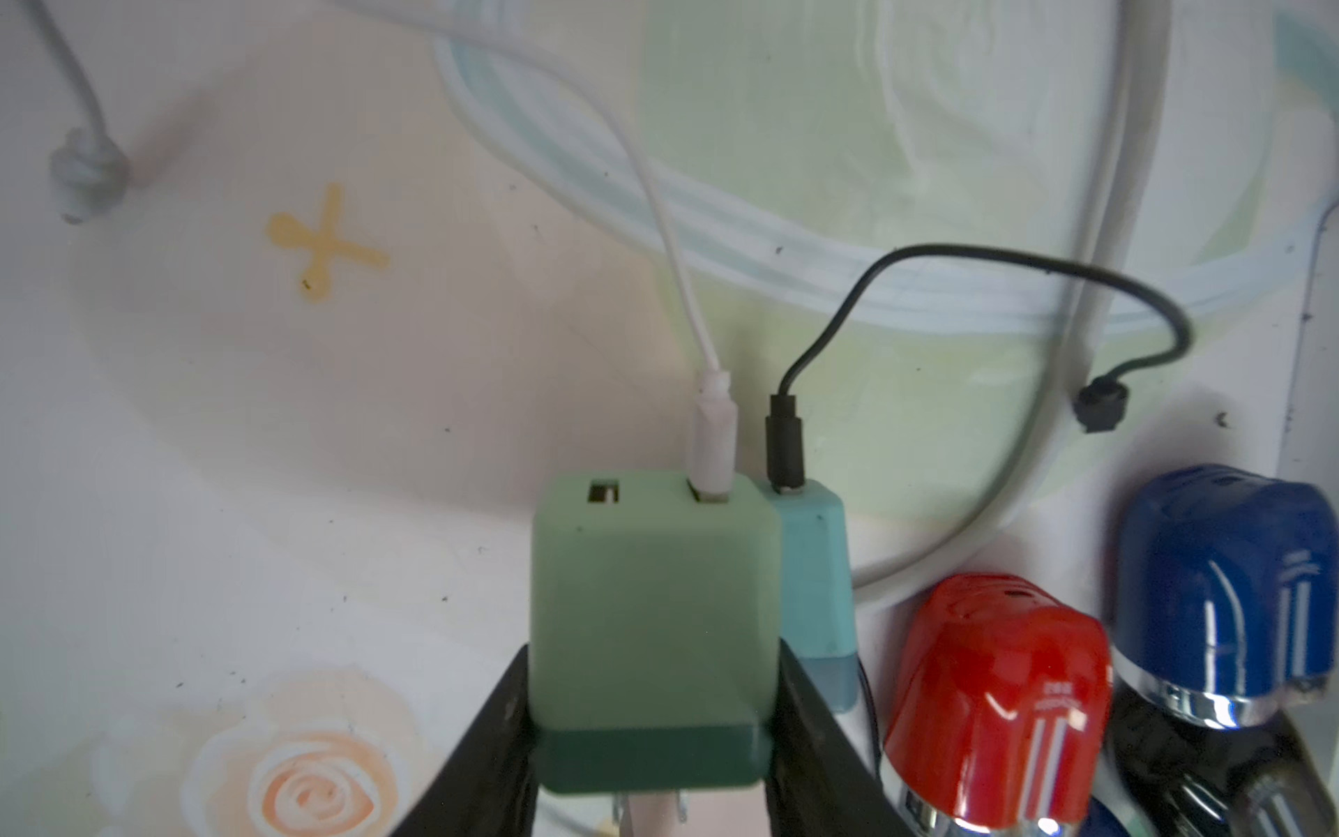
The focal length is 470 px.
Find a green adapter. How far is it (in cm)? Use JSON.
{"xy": [681, 545], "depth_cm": 7.4}
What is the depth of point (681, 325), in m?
0.120
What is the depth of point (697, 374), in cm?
12.3
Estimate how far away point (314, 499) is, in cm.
11.3
